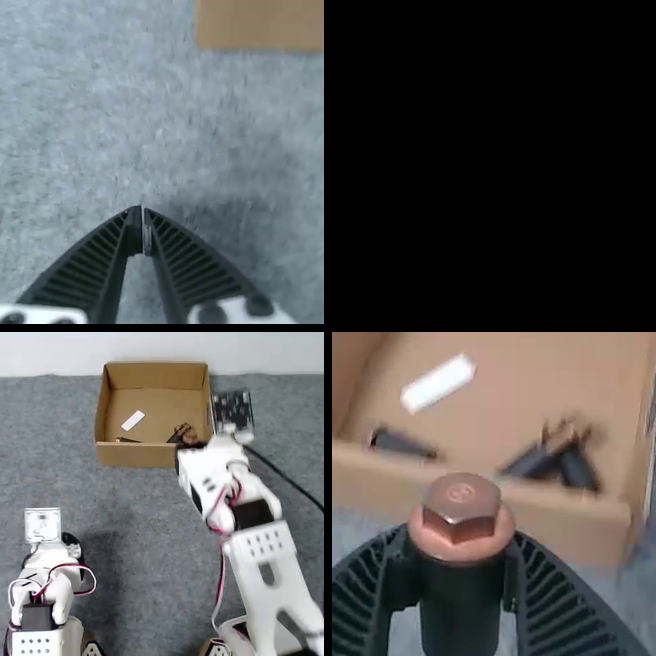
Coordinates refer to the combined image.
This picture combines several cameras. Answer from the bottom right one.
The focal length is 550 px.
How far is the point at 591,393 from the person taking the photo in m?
0.356

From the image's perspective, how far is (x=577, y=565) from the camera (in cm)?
29.5

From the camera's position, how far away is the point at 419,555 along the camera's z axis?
11.7 cm

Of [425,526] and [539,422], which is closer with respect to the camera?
[425,526]

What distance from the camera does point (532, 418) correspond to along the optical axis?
349 mm

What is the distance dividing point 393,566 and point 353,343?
262mm

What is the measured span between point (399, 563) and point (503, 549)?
0.072ft

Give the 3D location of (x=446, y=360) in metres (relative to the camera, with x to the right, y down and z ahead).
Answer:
(-0.034, -0.093, 0.378)

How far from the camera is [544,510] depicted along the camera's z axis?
251 millimetres

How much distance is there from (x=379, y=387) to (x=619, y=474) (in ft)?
0.556

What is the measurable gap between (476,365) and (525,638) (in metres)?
0.300

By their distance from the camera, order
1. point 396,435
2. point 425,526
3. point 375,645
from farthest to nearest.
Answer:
point 396,435, point 425,526, point 375,645

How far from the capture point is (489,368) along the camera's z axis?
1.221 feet

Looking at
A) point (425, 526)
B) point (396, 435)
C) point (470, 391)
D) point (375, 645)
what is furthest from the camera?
point (470, 391)

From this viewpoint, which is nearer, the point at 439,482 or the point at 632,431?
the point at 439,482

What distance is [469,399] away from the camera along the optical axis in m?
0.360

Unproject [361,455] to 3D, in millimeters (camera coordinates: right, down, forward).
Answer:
(-64, -19, 265)

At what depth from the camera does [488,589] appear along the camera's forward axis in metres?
0.121

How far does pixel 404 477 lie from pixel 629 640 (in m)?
0.185

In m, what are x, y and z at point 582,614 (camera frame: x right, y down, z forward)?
(0.016, 0.021, 0.101)

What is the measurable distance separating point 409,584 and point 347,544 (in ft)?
0.687

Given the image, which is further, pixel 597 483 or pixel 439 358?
pixel 439 358

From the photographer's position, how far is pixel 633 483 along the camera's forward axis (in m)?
0.294
